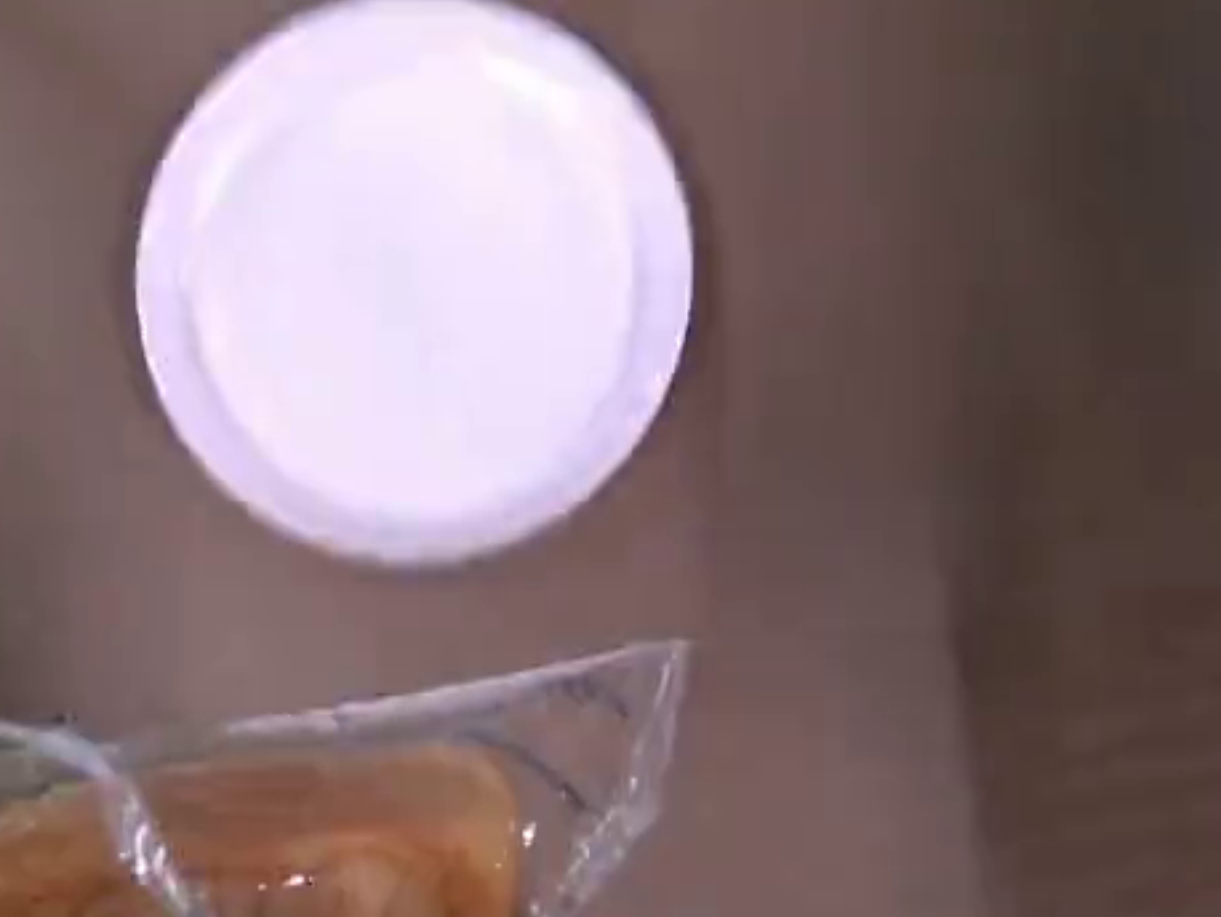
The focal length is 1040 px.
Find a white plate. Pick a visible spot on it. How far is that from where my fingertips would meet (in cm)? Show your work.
Where the fingertips would meet: at (408, 910), depth ≈ 15.6 cm
White plate: at (417, 249), depth ≈ 35.3 cm
Ahead = object depth − fingertip depth = 35.3 − 15.6 = 19.7 cm
Right of the fingertips ≈ -0.8 cm
Down from the fingertips ≈ -15.7 cm
Total distance = √(ahead² + right² + down²) = √(19.7² + (-0.8)² + (-15.7)²) = 25.2 cm
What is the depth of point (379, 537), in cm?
35.0
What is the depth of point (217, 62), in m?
0.36
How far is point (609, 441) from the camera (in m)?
0.34
